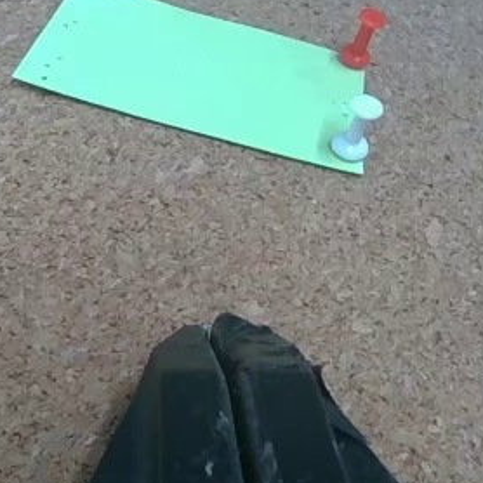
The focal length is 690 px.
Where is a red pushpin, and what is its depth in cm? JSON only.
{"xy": [372, 19], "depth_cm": 16.4}
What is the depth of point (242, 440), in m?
0.07
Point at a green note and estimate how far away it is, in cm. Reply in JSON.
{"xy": [125, 51], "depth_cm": 15.9}
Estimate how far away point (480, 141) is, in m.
0.16
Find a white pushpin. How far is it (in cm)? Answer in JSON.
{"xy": [350, 145], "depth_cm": 14.5}
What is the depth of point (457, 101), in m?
0.17
